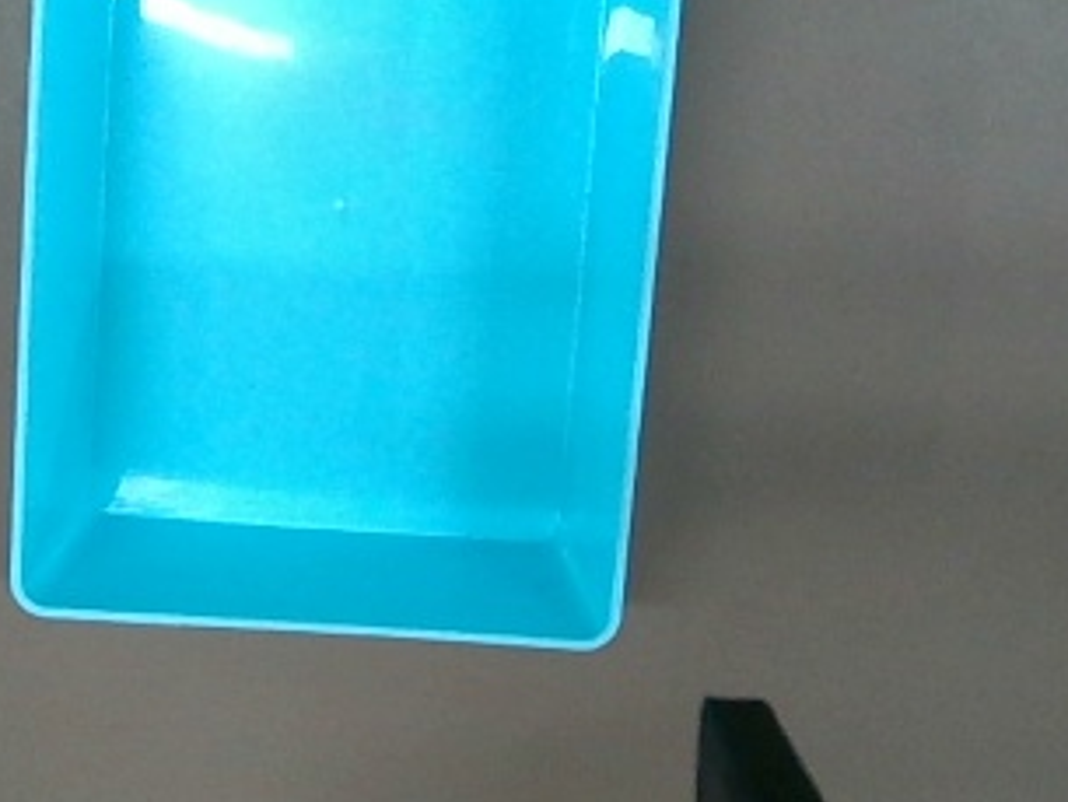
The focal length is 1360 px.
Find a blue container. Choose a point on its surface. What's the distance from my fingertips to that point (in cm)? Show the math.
Where the fingertips would meet: at (297, 776), depth ≈ 16.4 cm
Blue container: at (351, 82), depth ≈ 60.9 cm
Forward = object depth − fingertip depth = 60.9 − 16.4 = 44.5 cm
Right of the fingertips ≈ -0.3 cm
Down from the fingertips ≈ -14.3 cm
Total distance = √(forward² + right² + down²) = √(44.5² + (-0.3)² + (-14.3)²) = 46.7 cm
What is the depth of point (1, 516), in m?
0.631
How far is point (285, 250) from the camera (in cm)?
61.9
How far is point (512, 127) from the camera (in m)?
0.614
